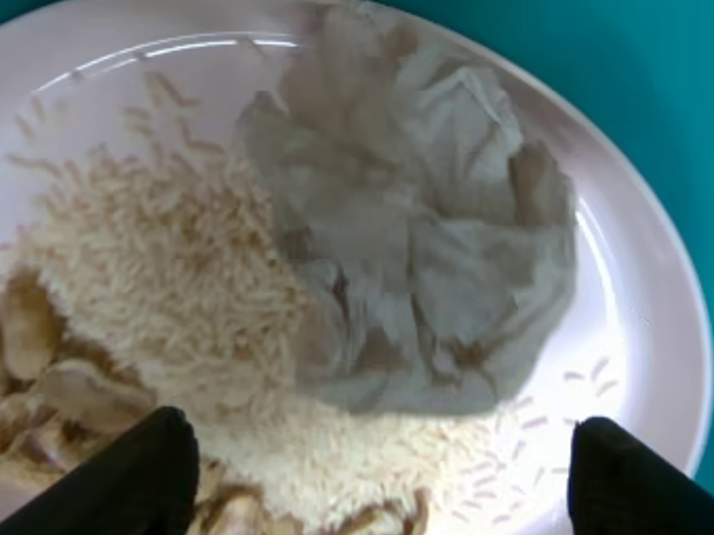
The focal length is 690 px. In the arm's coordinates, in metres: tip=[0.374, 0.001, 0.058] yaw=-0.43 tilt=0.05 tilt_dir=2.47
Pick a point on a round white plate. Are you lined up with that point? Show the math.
Round white plate: pixel (34, 95)
Spot straight below the gripper: (395, 234)
Gap right in the picture ≈ -0.069 m
Gap up in the picture ≈ 0.033 m
Picture right, in the arm's axes = (cos(yaw), sin(yaw)) = (cos(-0.43), sin(-0.43)) = (0.909, -0.417)
Picture up, in the arm's axes = (-sin(yaw), cos(yaw)) = (0.417, 0.909)
Move = gap right × picture right + gap up × picture up = -0.069 × (0.909, -0.417) + 0.033 × (0.417, 0.909) = (-0.049, 0.059) m
Target = tip + move = (0.374, 0.001) + (-0.049, 0.059) = (0.325, 0.060) m
Distance to move = √((-0.049)² + 0.059²) = 0.077 m
Lined up (within 0.02 m)? 0.077 ≥ 0.02, so no
